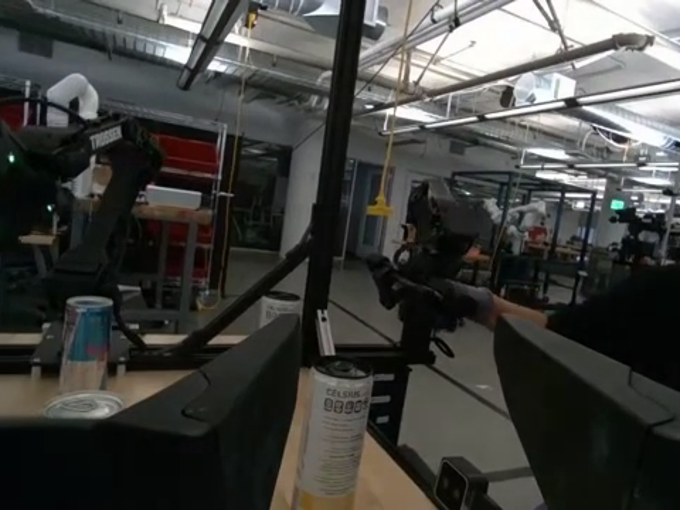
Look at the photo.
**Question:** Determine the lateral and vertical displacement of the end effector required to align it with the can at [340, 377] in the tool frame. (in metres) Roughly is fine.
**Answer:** You'd move 0.03 m to the left and 0.17 m down.

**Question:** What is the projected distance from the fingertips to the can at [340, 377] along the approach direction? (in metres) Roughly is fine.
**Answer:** That'd be 0.23 m.

